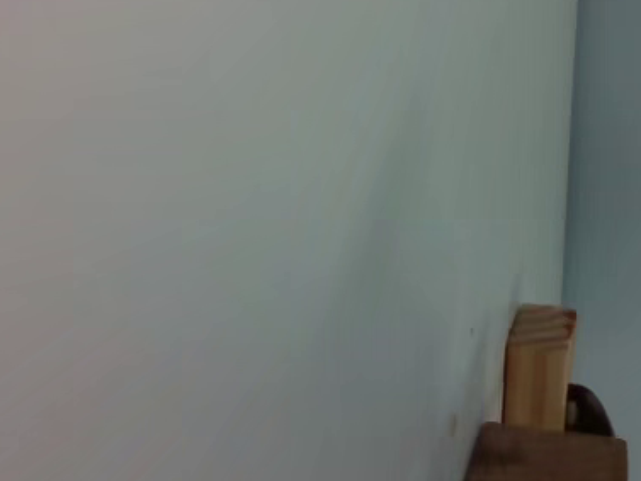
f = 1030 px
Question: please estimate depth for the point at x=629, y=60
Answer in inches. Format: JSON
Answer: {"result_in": 17}

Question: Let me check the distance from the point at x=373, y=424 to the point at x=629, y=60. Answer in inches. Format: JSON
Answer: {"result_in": 14}

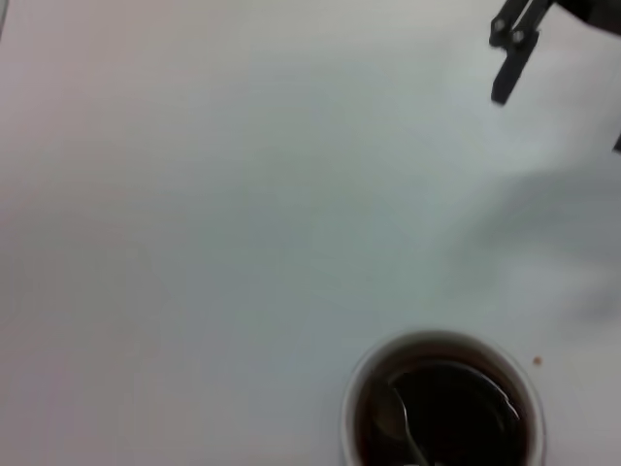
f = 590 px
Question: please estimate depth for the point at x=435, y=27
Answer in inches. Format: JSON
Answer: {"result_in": 16}

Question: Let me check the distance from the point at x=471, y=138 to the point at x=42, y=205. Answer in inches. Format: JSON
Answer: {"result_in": 12}

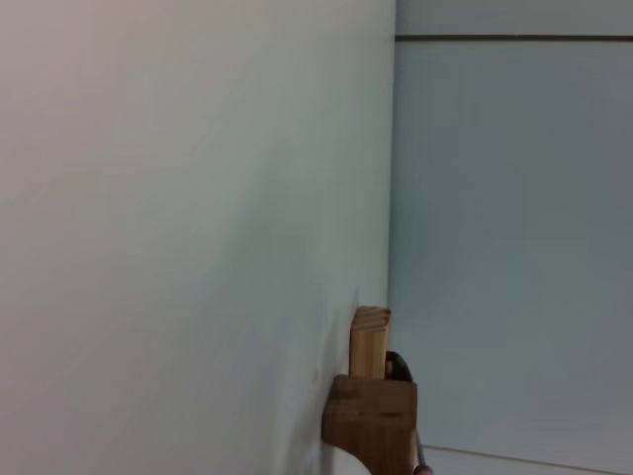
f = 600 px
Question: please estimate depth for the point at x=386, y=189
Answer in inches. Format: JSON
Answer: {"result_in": 17}

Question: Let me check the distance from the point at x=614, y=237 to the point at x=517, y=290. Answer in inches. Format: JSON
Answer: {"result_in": 3}

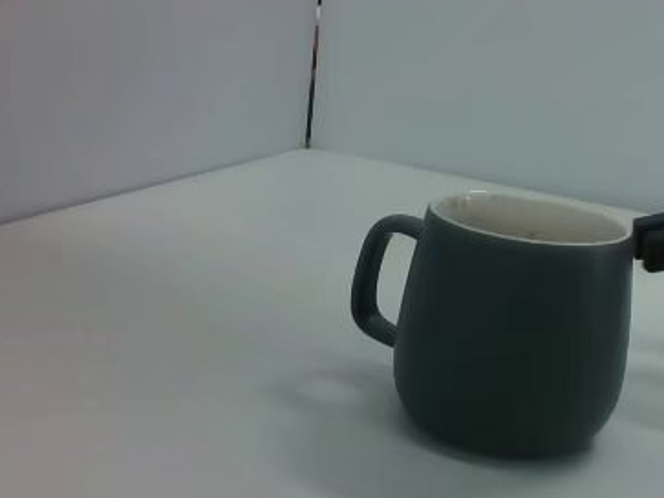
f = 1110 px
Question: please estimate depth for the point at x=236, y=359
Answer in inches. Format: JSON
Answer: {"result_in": 20}

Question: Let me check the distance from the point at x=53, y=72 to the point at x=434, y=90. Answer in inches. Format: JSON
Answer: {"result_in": 13}

